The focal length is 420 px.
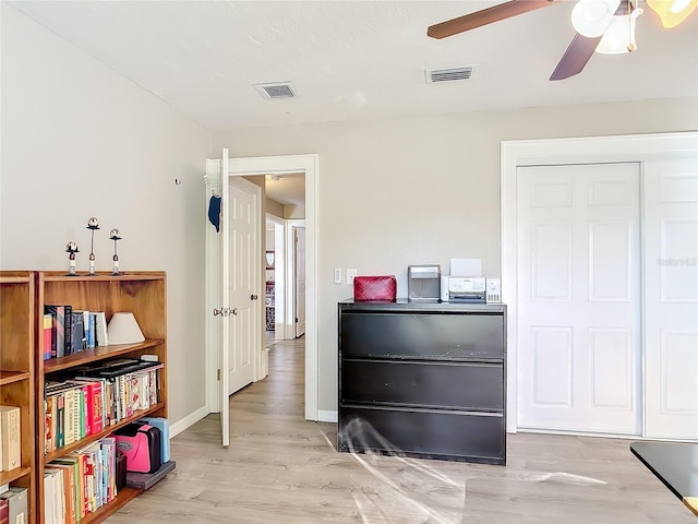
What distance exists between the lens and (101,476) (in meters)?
2.12

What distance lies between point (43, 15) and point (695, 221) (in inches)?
166

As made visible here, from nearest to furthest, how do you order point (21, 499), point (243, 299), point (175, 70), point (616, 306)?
point (21, 499) → point (175, 70) → point (616, 306) → point (243, 299)

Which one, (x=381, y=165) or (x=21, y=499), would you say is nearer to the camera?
(x=21, y=499)

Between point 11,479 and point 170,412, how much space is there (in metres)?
1.51

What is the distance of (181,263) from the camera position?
327cm

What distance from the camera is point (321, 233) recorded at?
3473mm

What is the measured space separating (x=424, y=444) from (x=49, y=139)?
279cm

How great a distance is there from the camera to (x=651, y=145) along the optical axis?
3.01m

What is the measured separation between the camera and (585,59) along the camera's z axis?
1.81m

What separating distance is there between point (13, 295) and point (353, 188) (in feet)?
7.68

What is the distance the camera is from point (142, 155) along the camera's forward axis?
2.83 metres

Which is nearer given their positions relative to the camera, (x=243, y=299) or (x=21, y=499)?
(x=21, y=499)

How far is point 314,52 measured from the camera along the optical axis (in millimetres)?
2383

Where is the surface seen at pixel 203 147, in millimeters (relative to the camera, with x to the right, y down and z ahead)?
(-1244, -974, 3562)

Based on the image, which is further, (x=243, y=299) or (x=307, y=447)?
(x=243, y=299)

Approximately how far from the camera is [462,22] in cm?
148

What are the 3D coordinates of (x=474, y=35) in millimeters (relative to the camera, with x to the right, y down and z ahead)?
(664, -1193, 2199)

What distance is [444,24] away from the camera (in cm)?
151

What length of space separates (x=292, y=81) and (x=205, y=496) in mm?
2547

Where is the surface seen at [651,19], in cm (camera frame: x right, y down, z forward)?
(149, -119, 205)

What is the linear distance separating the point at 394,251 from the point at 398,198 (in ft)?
1.42

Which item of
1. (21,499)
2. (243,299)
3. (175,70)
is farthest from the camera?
(243,299)
